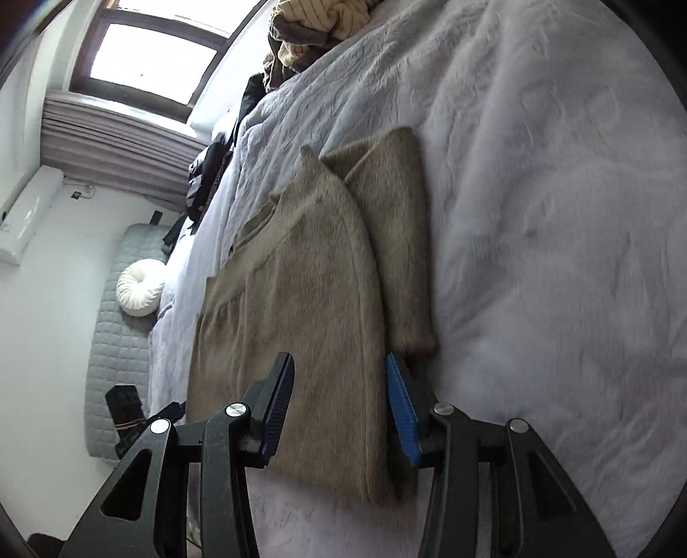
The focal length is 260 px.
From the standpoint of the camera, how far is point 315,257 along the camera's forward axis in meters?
0.192

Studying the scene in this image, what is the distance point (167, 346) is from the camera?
0.718m

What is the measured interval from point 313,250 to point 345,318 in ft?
0.218

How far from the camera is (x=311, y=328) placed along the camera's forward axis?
17.7 cm

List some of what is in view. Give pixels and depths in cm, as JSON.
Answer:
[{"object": "white round cushion", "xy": [140, 287], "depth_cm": 121.9}, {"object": "sweater", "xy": [300, 300], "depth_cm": 19.5}]

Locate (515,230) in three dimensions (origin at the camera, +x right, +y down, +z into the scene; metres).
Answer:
(0.077, -0.027, 0.093)

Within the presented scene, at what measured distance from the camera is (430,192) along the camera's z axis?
0.459 feet

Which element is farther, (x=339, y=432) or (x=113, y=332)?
(x=113, y=332)

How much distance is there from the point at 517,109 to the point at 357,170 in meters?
0.130

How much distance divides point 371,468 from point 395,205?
0.146 meters

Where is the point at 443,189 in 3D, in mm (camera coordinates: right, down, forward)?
(60, -58, 133)

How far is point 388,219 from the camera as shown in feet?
0.516

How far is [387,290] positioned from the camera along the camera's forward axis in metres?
0.142

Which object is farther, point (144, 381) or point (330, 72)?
point (144, 381)

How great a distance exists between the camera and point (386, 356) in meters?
0.125

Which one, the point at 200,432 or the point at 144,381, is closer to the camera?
the point at 200,432

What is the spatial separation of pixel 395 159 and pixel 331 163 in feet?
0.241

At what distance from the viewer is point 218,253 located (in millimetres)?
512
